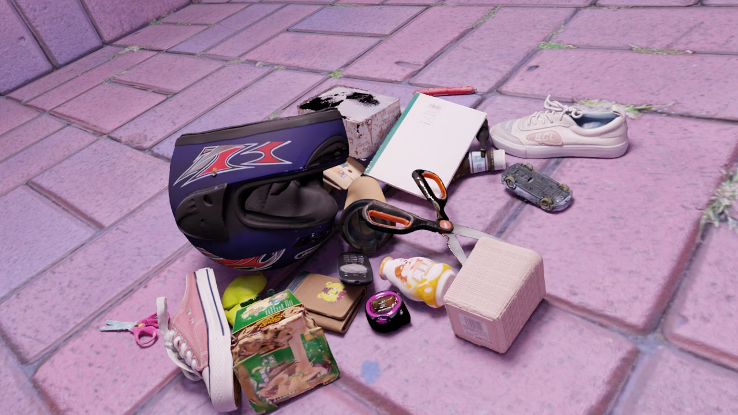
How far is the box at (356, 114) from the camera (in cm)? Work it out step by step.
Edge pixels: (305, 100), (373, 155)
Actual size parallel to the image plane ≈ 17.8 cm
Size in the image = √((373 - 305)² + (155 - 100)²) = 87 px
Focal length ≈ 530 px
Distance from the camera = focal length · actual size / size in the image = 530 · 17.8 / 87 = 108.4 cm
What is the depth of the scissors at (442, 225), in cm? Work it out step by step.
Edge pixels: (361, 210), (501, 240)
Actual size parallel to the image plane ≈ 21.8 cm
Size in the image = √((501 - 361)² + (240 - 210)²) = 143 px
Distance from the camera = focal length · actual size / size in the image = 530 · 21.8 / 143 = 80.8 cm
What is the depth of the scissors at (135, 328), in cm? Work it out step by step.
Edge pixels: (100, 330), (157, 323)
Actual size parallel to the image plane ≈ 9.5 cm
Size in the image = √((157 - 100)² + (330 - 323)²) = 57 px
Distance from the camera = focal length · actual size / size in the image = 530 · 9.5 / 57 = 88.3 cm
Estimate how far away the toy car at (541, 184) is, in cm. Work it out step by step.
Edge pixels: (505, 169), (569, 205)
Actual size parallel to the image plane ≈ 12.1 cm
Size in the image = √((569 - 505)² + (205 - 169)²) = 73 px
Distance from the camera = focal length · actual size / size in the image = 530 · 12.1 / 73 = 87.8 cm
